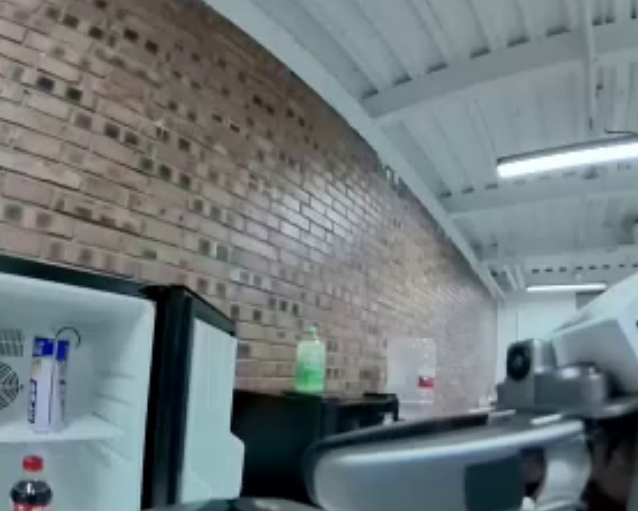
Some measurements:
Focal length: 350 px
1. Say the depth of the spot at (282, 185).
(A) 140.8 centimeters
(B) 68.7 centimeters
(A) 140.8 centimeters
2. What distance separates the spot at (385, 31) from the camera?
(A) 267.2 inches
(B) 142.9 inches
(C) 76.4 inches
(C) 76.4 inches
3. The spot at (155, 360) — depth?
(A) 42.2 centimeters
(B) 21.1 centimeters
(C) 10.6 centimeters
(A) 42.2 centimeters
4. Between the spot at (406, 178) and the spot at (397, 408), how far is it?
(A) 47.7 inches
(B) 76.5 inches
(B) 76.5 inches
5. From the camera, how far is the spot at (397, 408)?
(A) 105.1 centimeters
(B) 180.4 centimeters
(A) 105.1 centimeters
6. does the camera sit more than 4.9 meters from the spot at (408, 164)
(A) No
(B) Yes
(A) No
